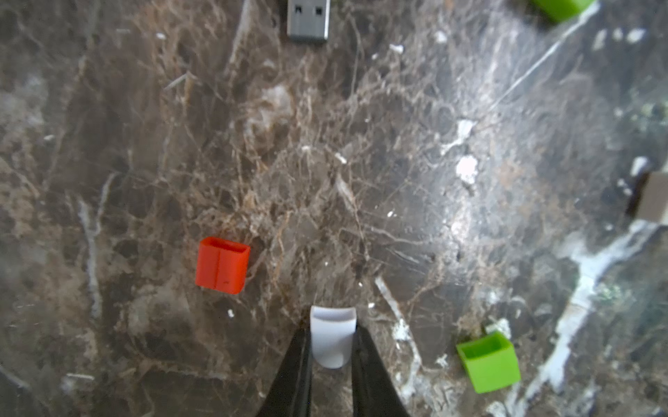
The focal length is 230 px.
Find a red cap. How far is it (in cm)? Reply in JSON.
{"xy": [223, 255], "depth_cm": 8.3}
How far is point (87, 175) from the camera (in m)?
0.087
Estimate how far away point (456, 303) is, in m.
0.093
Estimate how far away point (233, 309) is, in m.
0.097
